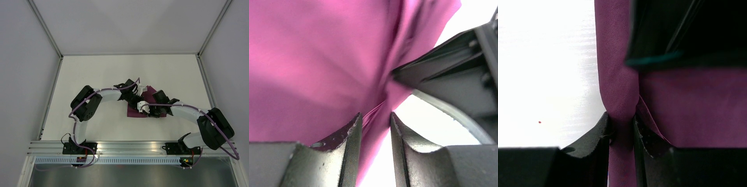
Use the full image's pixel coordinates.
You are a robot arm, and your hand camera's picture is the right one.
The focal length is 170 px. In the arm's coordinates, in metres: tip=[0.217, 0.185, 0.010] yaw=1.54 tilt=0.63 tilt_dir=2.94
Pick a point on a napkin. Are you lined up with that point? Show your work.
Napkin: at (616, 74)
Where the gripper would land if lowered vertically: (621, 117)
Gap right in the picture ≈ -0.005 m
Gap up in the picture ≈ 0.038 m
Picture right, in the arm's axes = (cos(yaw), sin(yaw)) = (cos(1.54), sin(1.54)) = (0.031, 1.000)
Picture up, in the arm's axes = (-sin(yaw), cos(yaw)) = (-1.000, 0.031)
Move = gap right * picture right + gap up * picture up = -0.005 * (0.031, 1.000) + 0.038 * (-1.000, 0.031) = (-0.038, -0.004) m
New position = tip + move = (0.217, 0.185) + (-0.038, -0.004) = (0.179, 0.181) m
Length of the move = sqrt((-0.038)^2 + (-0.004)^2) = 0.038 m
Lined up (within 0.02 m)? 0.038 >= 0.02, so no
